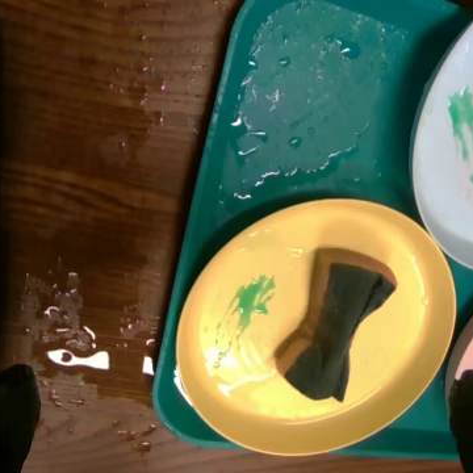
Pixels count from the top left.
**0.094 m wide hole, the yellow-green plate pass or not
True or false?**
False.

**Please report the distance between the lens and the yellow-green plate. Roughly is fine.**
0.28 m.

